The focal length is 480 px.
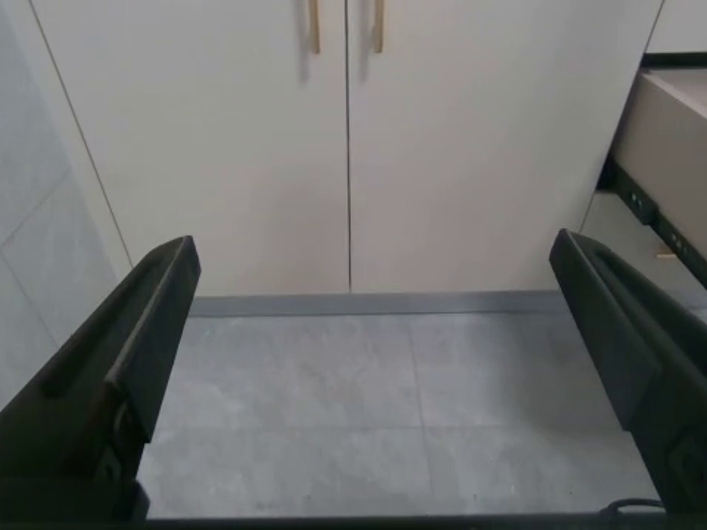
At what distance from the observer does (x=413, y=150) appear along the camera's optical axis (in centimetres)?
76.3

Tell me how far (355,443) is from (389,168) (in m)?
0.469

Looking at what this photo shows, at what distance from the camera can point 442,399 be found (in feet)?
2.936

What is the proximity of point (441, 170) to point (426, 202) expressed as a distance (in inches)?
2.55

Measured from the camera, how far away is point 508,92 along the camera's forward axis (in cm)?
70.2

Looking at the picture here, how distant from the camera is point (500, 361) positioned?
0.963m

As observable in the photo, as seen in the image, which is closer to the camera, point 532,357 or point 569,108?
point 569,108

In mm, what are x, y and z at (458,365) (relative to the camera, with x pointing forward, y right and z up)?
(958, 209, -201)

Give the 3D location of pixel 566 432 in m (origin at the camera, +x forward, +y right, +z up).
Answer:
(0.839, 0.372, -0.292)

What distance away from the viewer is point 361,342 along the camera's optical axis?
3.320 ft

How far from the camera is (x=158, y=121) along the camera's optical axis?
2.349 ft

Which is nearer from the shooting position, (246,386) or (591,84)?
(591,84)

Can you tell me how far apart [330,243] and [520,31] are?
446 millimetres

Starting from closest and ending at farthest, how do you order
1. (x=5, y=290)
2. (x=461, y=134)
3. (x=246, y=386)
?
(x=5, y=290)
(x=461, y=134)
(x=246, y=386)

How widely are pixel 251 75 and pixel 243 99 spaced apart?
3.7 centimetres

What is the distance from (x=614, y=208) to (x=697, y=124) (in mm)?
256

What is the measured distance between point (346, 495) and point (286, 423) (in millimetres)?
169

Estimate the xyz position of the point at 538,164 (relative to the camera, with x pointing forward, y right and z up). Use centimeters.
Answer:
(78.1, 29.8, 16.3)

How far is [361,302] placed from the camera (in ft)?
3.436

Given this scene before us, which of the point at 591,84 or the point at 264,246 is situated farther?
the point at 264,246

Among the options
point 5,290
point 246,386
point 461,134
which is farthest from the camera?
point 246,386

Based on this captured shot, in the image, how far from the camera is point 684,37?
0.664 m

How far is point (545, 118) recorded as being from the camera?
73.1 centimetres
